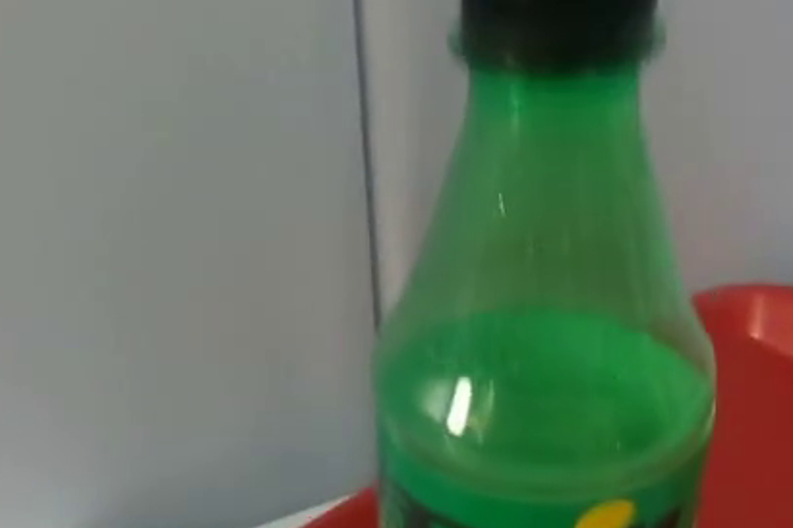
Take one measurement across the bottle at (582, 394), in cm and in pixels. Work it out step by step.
Physical size ≈ 6.0 cm
Endpoints: (376, 394), (712, 394)
Apparent size = 712 - 376 = 336 px
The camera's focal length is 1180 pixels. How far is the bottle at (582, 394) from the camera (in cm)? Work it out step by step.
Depth = focal length · physical size / apparent size = 1180 · 6.0 / 336 = 21.1 cm
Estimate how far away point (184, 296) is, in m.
0.403
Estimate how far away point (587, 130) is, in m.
0.180
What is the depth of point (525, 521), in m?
0.208
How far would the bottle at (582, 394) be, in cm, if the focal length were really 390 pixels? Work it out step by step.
Depth = focal length · physical size / apparent size = 390 · 6.0 / 336 = 7.0 cm
